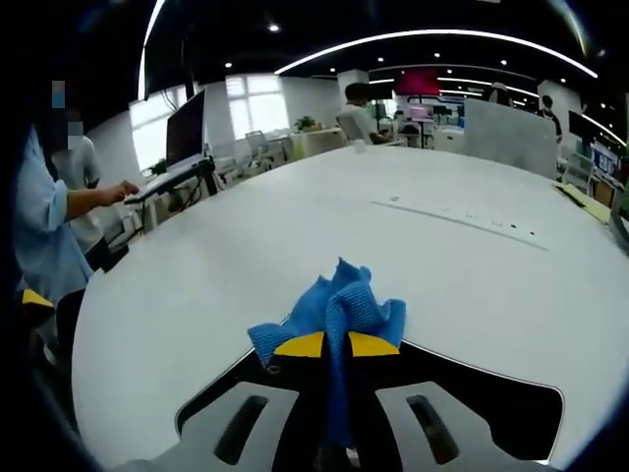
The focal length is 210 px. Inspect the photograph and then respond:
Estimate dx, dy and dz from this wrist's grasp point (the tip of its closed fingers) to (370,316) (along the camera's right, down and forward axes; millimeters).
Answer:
(14, -12, -17)

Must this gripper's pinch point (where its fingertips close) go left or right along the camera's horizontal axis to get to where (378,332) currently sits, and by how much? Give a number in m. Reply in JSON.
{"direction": "right", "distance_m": 0.021}

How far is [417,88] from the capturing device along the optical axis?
195.9cm

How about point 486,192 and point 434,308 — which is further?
point 486,192

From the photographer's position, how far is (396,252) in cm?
21.1

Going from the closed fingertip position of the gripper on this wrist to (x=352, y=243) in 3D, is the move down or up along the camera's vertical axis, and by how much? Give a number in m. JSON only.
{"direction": "up", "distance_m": 0.053}

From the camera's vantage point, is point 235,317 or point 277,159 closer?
point 235,317

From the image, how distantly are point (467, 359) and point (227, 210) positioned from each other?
46.2 cm

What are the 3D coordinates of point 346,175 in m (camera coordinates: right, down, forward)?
(0.052, -0.162, 0.490)

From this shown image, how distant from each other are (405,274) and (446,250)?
0.213 feet

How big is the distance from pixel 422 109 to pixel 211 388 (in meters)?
3.140

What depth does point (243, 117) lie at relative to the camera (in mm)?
3933

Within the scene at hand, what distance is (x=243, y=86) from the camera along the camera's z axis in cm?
363.8

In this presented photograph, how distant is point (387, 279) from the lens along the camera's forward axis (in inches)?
7.07

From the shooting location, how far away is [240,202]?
1.454 ft

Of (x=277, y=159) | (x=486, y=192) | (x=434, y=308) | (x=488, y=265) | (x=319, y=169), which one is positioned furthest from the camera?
(x=277, y=159)

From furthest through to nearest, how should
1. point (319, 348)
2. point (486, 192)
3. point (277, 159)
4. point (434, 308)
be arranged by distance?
point (277, 159) > point (486, 192) > point (434, 308) > point (319, 348)

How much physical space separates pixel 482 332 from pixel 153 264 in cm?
44.9

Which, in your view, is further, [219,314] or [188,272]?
[188,272]

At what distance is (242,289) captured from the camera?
19.6 cm

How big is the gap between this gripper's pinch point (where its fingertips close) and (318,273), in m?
0.080

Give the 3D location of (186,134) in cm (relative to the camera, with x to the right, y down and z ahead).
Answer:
(-48.2, -37.1, 52.3)

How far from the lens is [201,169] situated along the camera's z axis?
514 millimetres

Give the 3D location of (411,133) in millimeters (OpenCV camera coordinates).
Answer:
(2011, -2524, 4056)

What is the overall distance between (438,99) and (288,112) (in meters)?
4.166

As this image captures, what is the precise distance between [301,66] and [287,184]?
586.0 cm

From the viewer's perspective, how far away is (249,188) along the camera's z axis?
53.8 cm
